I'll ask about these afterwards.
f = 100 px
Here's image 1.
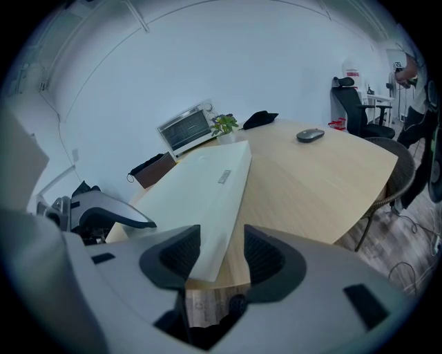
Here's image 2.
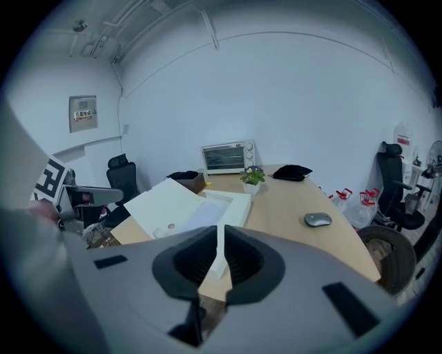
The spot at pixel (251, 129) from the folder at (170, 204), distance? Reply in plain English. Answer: Estimated: 0.877 m.
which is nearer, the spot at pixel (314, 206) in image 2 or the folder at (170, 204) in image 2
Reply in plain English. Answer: The spot at pixel (314, 206) in image 2, I think.
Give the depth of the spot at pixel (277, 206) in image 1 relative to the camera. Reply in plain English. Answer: It's 0.154 m away.
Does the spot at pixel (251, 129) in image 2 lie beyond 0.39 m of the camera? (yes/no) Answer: Yes.
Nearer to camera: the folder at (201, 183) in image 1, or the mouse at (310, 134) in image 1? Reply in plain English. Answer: Should be the folder.
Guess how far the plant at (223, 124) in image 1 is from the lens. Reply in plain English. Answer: Roughly 0.396 m.
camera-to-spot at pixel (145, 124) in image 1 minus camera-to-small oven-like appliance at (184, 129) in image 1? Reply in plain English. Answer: Close to 0.137 m.
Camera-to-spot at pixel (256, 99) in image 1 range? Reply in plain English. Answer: Looks like 0.808 m.
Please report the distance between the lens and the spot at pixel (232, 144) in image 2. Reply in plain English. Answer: Depth: 0.722 m.
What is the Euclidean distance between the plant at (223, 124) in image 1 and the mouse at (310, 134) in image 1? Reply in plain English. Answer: Around 0.313 m.
